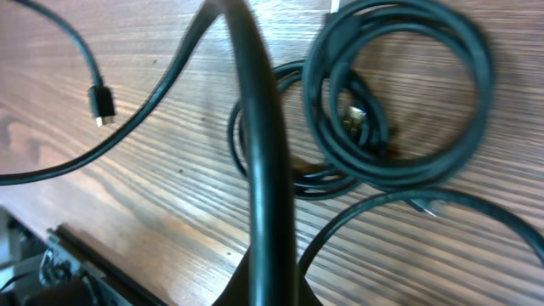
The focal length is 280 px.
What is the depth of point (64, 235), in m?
0.414
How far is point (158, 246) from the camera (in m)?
0.305
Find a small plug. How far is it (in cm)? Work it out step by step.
Pixel: (100, 97)
Edge pixels: (99, 86), (106, 124)
Apparent span = √((106 − 99)² + (124 − 86)²) = 39 px
Real span ≈ 2.6 cm
Depth = focal length × real span / apparent span = 280 × 2.6 / 39 = 18.7 cm
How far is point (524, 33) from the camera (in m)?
0.129
